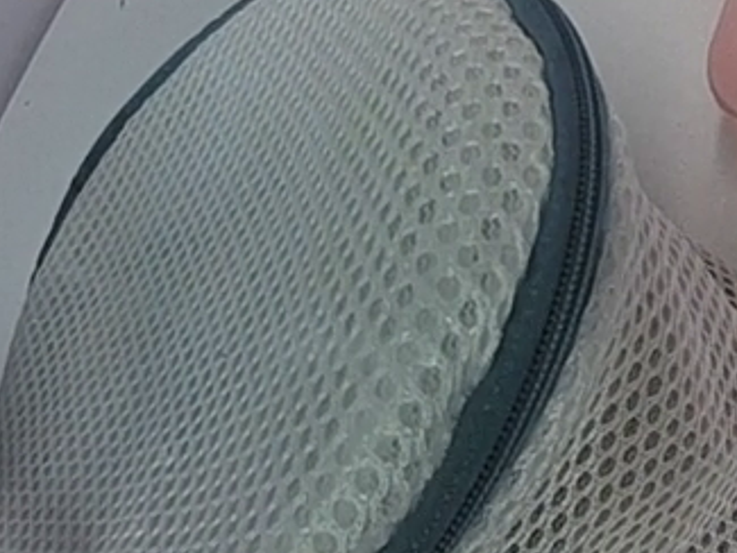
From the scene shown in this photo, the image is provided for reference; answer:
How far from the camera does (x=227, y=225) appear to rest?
0.139 metres

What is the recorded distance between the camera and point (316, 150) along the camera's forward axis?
5.25 inches

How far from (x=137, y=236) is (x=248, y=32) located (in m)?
0.050

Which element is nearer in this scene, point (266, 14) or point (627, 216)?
point (627, 216)

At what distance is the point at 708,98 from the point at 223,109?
179mm

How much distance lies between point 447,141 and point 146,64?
37.6cm

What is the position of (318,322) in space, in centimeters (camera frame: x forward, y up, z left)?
(11.4, -0.7, 0.7)

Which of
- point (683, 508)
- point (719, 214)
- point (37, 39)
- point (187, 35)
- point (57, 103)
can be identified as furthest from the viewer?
point (37, 39)

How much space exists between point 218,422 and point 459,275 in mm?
45

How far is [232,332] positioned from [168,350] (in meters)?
0.016

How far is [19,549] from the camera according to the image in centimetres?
13.3

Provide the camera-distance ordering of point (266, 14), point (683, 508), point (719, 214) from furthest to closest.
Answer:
1. point (719, 214)
2. point (266, 14)
3. point (683, 508)

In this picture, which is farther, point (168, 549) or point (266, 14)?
point (266, 14)

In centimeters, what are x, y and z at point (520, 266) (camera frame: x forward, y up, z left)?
(9.9, 0.1, -1.9)

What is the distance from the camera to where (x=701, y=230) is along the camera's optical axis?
0.233 metres

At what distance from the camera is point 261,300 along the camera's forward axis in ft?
0.409

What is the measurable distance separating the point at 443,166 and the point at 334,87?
0.036 meters

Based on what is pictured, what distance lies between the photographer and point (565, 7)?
11.83 inches

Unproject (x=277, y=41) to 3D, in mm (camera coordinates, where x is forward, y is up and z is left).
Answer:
(156, 49, 19)

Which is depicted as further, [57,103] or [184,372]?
[57,103]

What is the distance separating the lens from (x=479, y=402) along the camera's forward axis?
0.095 meters

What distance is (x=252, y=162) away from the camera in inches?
5.62

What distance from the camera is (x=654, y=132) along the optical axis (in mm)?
256
